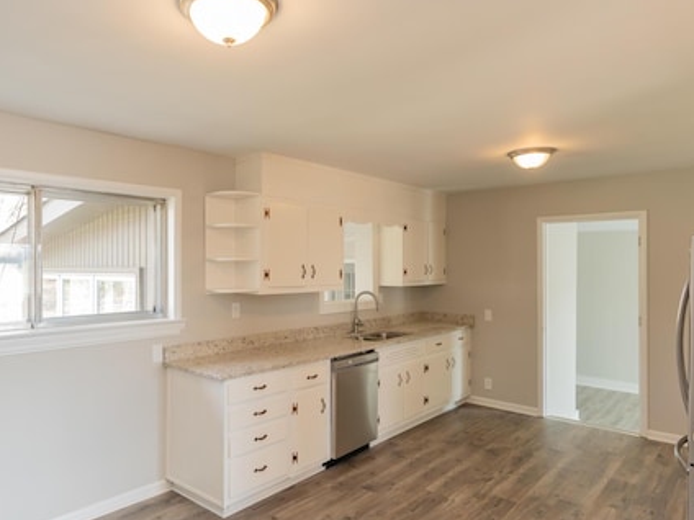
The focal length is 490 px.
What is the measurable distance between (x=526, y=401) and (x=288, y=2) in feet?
16.6

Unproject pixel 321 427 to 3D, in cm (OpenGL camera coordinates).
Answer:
(-21, -128, -377)

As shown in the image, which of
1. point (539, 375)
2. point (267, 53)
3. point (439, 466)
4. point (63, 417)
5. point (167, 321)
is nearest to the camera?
point (267, 53)

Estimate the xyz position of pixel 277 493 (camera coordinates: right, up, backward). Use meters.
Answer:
(-0.50, -1.63, -3.42)

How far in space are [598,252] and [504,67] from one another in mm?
5949

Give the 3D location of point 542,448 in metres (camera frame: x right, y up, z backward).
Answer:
(1.66, -1.64, -4.54)

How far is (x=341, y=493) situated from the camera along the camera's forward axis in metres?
3.49

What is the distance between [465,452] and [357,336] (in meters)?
1.36

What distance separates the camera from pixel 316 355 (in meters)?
3.77

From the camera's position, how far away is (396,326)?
18.8 feet

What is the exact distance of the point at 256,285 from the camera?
3.70 metres

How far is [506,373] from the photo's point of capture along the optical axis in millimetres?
5699

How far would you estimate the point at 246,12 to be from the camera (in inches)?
61.1

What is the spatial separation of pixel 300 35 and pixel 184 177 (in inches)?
77.2

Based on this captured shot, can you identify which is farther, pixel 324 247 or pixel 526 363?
pixel 526 363

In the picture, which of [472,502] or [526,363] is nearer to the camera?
[472,502]

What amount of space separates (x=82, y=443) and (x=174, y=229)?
1.53 meters

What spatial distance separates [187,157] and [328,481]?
103 inches

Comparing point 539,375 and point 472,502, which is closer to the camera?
point 472,502

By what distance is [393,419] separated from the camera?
15.2ft

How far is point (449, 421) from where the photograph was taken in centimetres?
525

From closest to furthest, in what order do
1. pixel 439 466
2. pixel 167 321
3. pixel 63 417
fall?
1. pixel 63 417
2. pixel 167 321
3. pixel 439 466

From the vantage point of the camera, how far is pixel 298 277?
158 inches
